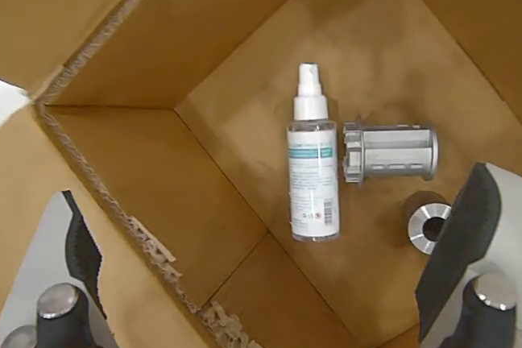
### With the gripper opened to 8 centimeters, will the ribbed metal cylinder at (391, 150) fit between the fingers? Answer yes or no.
yes

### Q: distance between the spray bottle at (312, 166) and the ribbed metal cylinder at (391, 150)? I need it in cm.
around 5.9 centimeters

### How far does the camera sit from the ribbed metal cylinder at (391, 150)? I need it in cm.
around 28.2 centimeters

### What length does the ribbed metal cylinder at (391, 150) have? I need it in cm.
around 6.8 centimeters

